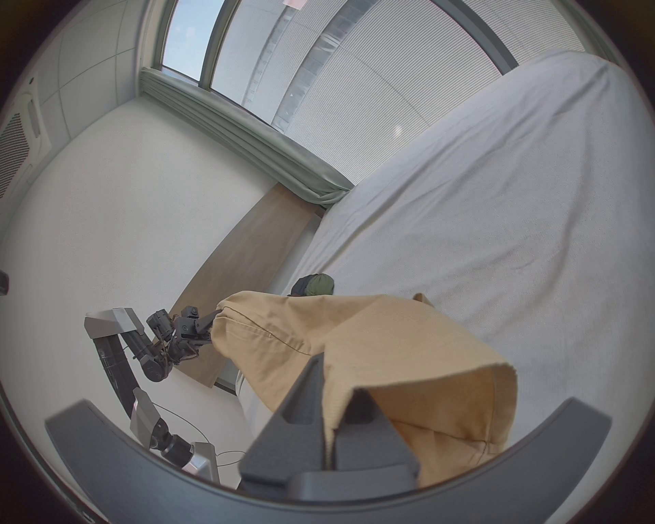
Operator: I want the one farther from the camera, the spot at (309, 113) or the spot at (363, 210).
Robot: Between the spot at (309, 113) and the spot at (363, 210), the more distant from the lens is the spot at (309, 113).
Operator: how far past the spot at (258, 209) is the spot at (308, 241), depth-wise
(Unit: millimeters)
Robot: Relative to the camera, the spot at (308, 241) is deeper than the spot at (258, 209) by 181 mm.
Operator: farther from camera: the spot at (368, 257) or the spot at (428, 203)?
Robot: Of the spot at (368, 257) and the spot at (428, 203), the one sitting further away is the spot at (368, 257).
